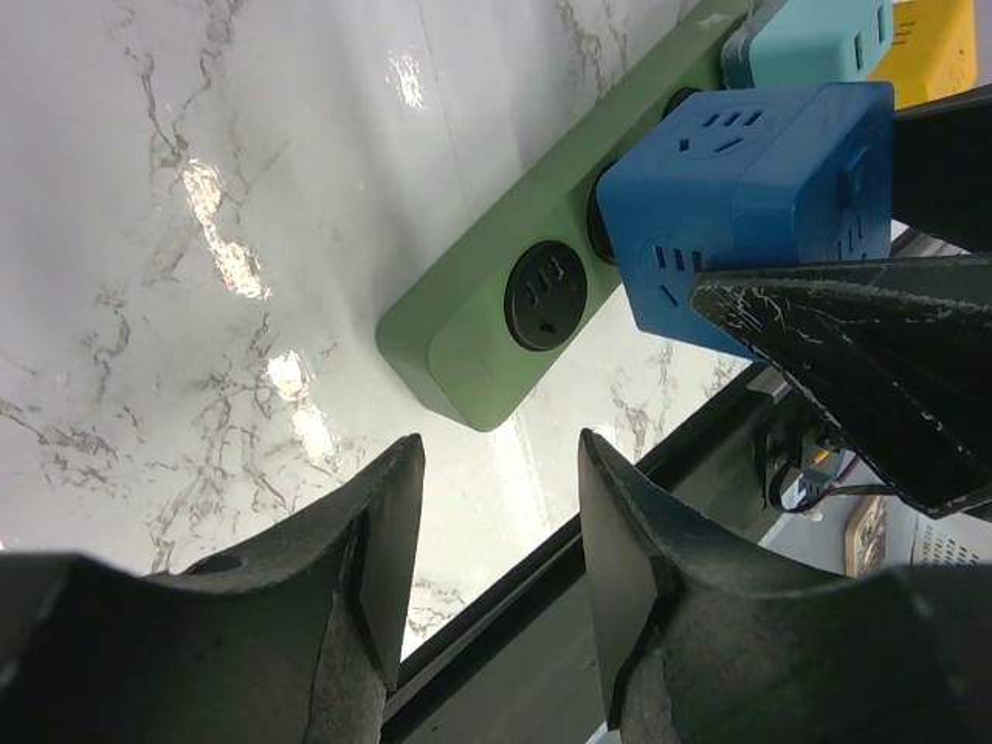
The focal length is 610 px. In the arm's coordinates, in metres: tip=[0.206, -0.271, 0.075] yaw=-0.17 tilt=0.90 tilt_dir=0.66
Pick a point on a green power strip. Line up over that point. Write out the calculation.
Green power strip: pixel (476, 332)
Going straight down, the gripper lands at: (366, 390)
Gap right in the image ≈ 0.023 m
Gap up in the image ≈ 0.020 m
Image right, in the arm's axes = (cos(yaw), sin(yaw)) = (cos(-0.17), sin(-0.17)) = (0.986, -0.169)
Image up, in the arm's axes = (-sin(yaw), cos(yaw)) = (0.169, 0.986)
Move = gap right × image right + gap up × image up = 0.023 × (0.986, -0.169) + 0.020 × (0.169, 0.986) = (0.026, 0.016) m
Target = tip + move = (0.206, -0.271) + (0.026, 0.016) = (0.232, -0.255) m
Distance to move = √(0.026² + 0.016²) = 0.031 m
Lined up to begin with (within 0.02 m)? 0.031 ≥ 0.02, so no
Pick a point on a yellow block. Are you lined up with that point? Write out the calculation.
Yellow block: pixel (932, 61)
Going straight down, the gripper lands at: (366, 390)
Gap right in the image ≈ 0.286 m
Gap up in the image ≈ 0.128 m
Image right, in the arm's axes = (cos(yaw), sin(yaw)) = (cos(-0.17), sin(-0.17)) = (0.986, -0.169)
Image up, in the arm's axes = (-sin(yaw), cos(yaw)) = (0.169, 0.986)
Move = gap right × image right + gap up × image up = 0.286 × (0.986, -0.169) + 0.128 × (0.169, 0.986) = (0.304, 0.078) m
Target = tip + move = (0.206, -0.271) + (0.304, 0.078) = (0.510, -0.193) m
Distance to move = √(0.304² + 0.078²) = 0.314 m
Lined up (within 0.02 m)? 0.314 ≥ 0.02, so no
